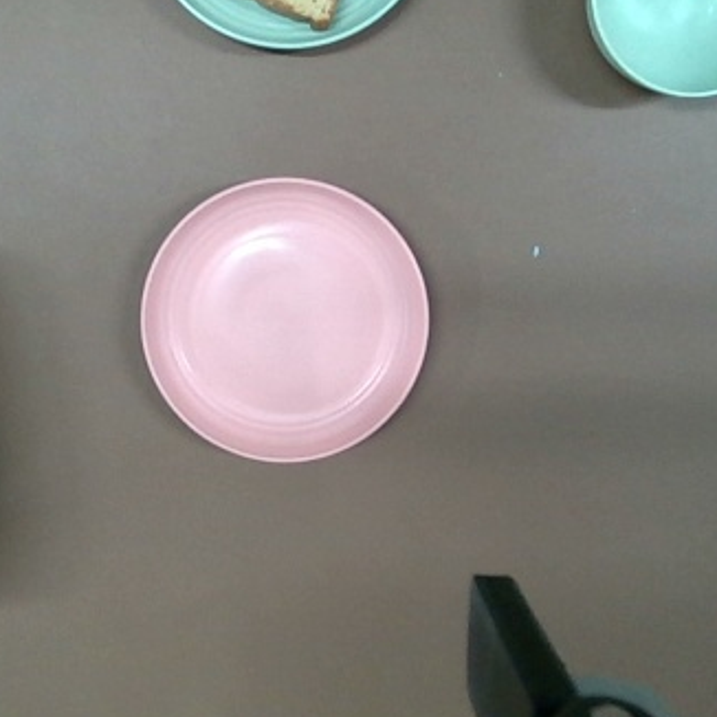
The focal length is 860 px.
end effector advance needed to reach the pink plate near (282, 322):
449 millimetres
L/R of the pink plate near (282, 322) w.r.t. gripper:
right
